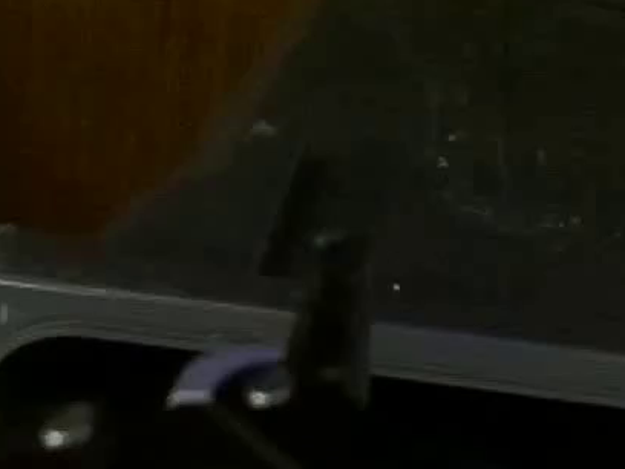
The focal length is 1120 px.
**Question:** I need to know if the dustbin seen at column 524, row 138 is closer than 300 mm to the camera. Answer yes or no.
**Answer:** No

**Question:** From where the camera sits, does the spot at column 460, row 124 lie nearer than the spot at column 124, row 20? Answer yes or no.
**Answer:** Yes

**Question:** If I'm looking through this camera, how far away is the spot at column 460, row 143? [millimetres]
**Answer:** 666

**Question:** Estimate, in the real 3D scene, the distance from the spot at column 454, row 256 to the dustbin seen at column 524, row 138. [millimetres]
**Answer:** 166

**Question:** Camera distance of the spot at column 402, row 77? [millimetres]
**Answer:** 758

